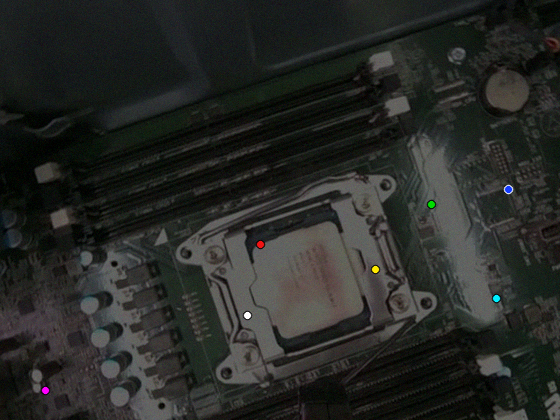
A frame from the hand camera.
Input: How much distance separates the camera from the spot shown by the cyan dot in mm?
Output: It's roughly 203 millimeters from the lens.
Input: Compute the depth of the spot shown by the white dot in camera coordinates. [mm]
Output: The camera is 198 millimeters from the spot shown by the white dot.
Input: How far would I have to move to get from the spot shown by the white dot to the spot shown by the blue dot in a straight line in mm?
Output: approx 131 millimeters
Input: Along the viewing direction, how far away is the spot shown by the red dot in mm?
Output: Approximately 200 millimeters.
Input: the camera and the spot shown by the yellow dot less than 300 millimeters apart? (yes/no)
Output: Yes.
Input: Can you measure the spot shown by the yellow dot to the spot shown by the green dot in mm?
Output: My estimate is 41 millimeters.
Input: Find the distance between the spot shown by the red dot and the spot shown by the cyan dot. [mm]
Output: approx 110 millimeters
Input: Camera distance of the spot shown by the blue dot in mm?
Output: Around 207 millimeters.
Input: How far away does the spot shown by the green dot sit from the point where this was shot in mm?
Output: That's 207 millimeters.
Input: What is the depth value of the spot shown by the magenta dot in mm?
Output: 202 millimeters.
